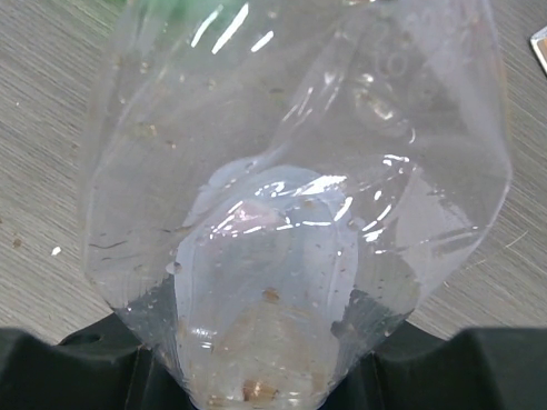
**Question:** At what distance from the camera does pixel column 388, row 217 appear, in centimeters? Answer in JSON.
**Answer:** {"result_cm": 28.1}

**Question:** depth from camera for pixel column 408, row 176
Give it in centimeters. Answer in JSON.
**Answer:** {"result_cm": 30.0}

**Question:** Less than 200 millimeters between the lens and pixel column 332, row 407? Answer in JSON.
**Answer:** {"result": true}

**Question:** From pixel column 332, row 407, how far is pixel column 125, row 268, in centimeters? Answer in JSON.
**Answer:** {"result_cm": 20.0}

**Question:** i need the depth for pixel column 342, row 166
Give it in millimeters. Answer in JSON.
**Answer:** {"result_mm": 294}

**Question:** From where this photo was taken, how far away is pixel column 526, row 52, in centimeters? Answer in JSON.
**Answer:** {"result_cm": 40.6}

